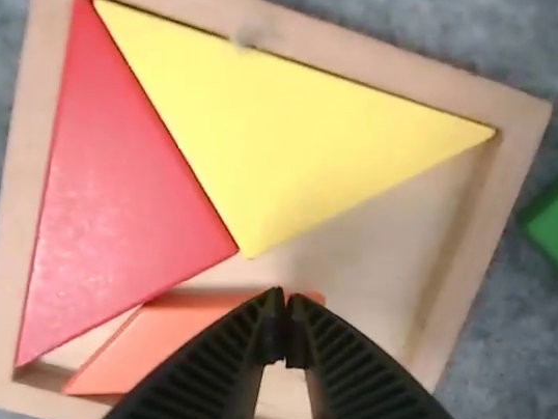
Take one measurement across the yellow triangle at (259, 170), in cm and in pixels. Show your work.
Real size ≈ 4.5 cm
Endpoints: (236, 239), (295, 63)
Apparent size = √((295 - 236)² + (239 - 63)²) = 186 px
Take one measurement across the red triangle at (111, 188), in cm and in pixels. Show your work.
Real size ≈ 4.0 cm
Endpoints: (47, 178), (211, 204)
Apparent size = √((211 - 47)² + (204 - 178)²) = 166 px
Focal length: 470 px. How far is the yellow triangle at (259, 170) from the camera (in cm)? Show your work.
Depth = focal length · real size / apparent size = 470 · 4.5 / 186 = 11.4 cm
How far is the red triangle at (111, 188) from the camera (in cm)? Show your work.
Depth = focal length · real size / apparent size = 470 · 4.0 / 166 = 11.3 cm
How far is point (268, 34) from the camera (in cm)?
10.7
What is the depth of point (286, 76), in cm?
10.9
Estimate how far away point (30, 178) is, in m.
0.117
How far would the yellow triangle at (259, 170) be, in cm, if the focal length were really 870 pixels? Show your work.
Depth = focal length · real size / apparent size = 870 · 4.5 / 186 = 21.0 cm
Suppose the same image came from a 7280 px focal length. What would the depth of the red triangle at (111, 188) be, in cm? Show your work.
Depth = focal length · real size / apparent size = 7280 · 4.0 / 166 = 175.4 cm
